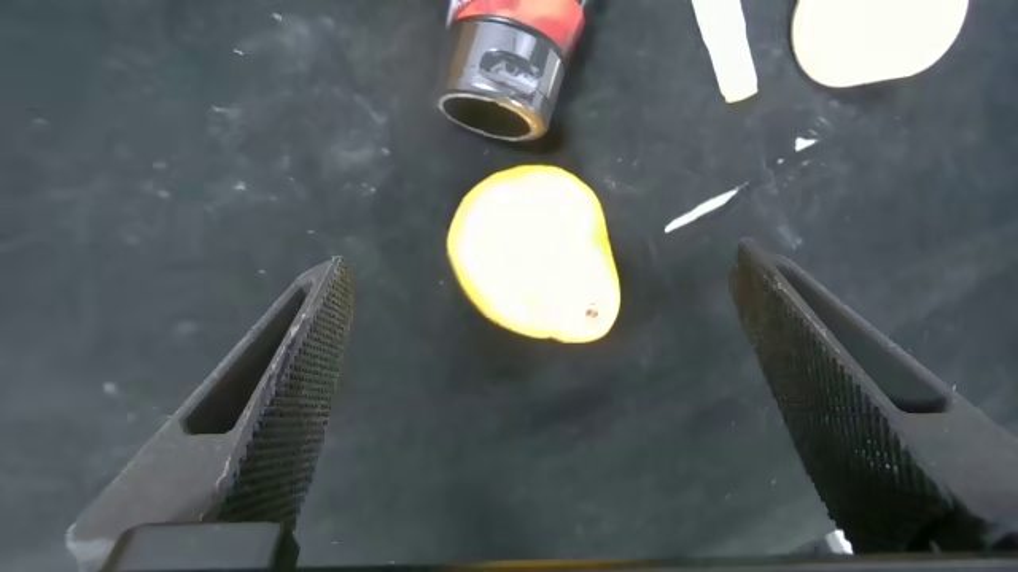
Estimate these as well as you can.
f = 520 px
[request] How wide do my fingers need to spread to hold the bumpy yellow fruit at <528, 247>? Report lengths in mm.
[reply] 63
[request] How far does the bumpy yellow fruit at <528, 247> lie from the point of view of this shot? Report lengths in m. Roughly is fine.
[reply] 0.19
